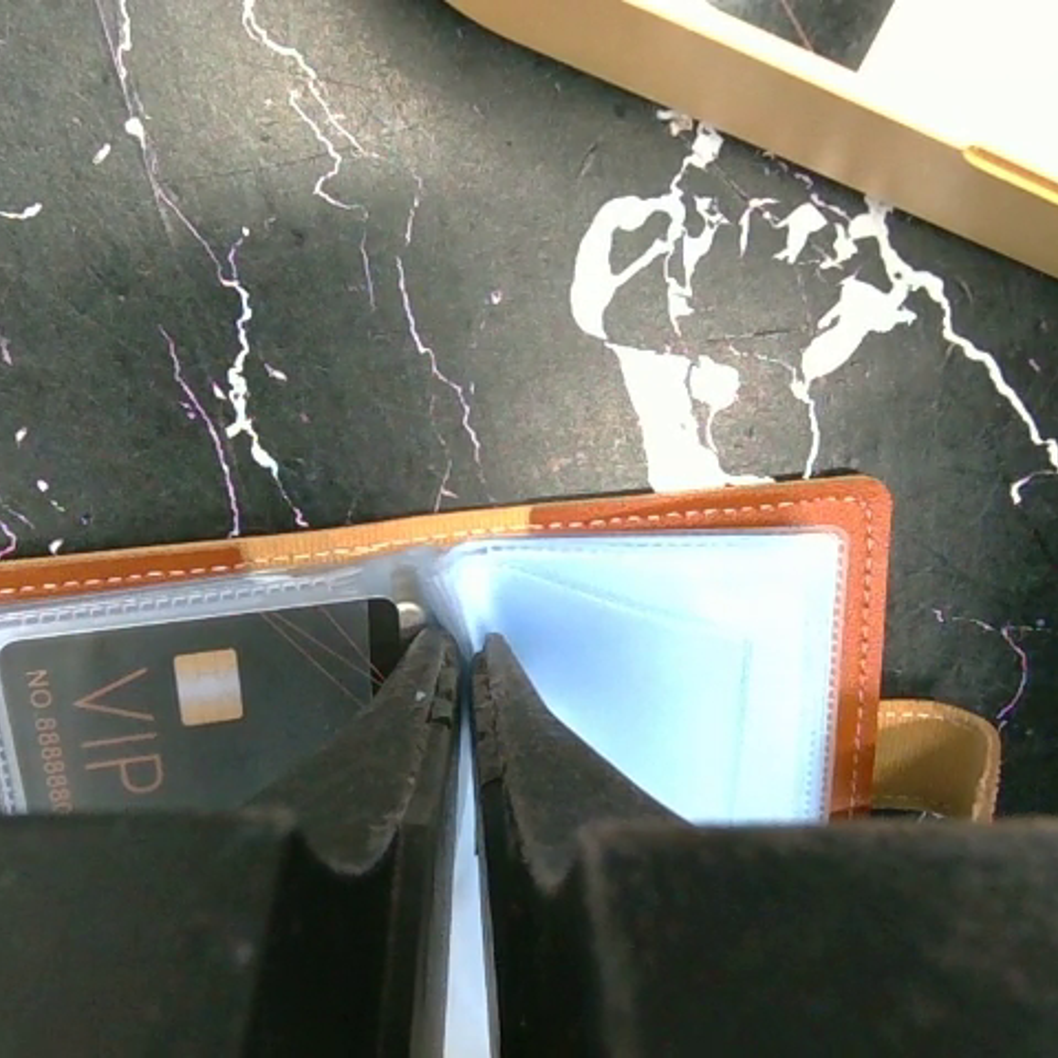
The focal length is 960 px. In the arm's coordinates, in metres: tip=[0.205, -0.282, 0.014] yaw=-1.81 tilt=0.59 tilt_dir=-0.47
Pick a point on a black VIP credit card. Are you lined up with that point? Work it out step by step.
Black VIP credit card: pixel (166, 715)
Spot straight below the gripper: (458, 642)
Offset right in the image ≈ -0.044 m
Offset up in the image ≈ -0.008 m
Image right, in the arm's axes = (cos(yaw), sin(yaw)) = (cos(-1.81), sin(-1.81)) = (-0.237, -0.972)
Image up, in the arm's axes = (-sin(yaw), cos(yaw)) = (0.972, -0.237)
Move = offset right × image right + offset up × image up = -0.044 × (-0.237, -0.972) + (-0.008) × (0.972, -0.237) = (0.003, 0.045) m
New position = tip + move = (0.205, -0.282) + (0.003, 0.045) = (0.208, -0.237) m
Length of the move = √(0.003² + 0.045²) = 0.045 m
Lined up (within 0.02 m)? 0.045 ≥ 0.02, so no
